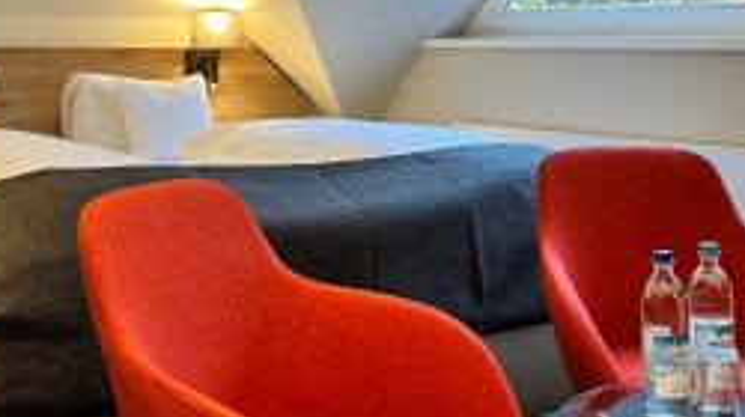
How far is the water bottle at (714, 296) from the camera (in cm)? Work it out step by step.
Edges: (705, 240), (714, 343)
Actual size ~ 16.6 cm
Size in the image = sqrt((714 - 705)**2 + (343 - 240)**2) = 103 px
Focal length ~ 1090 px
Depth = focal length * actual size / size in the image = 1090 * 16.6 / 103 = 175.7 cm
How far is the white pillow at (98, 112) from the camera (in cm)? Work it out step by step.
Edges: (95, 72), (95, 145)
Actual size ~ 26.1 cm
Size in the image = 145 - 72 = 73 px
Depth = focal length * actual size / size in the image = 1090 * 26.1 / 73 = 389.7 cm
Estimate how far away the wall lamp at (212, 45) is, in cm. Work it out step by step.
Edges: (221, 6), (208, 86)
Actual size ~ 31.5 cm
Size in the image = sqrt((221 - 208)**2 + (86 - 6)**2) = 81 px
Depth = focal length * actual size / size in the image = 1090 * 31.5 / 81 = 423.9 cm
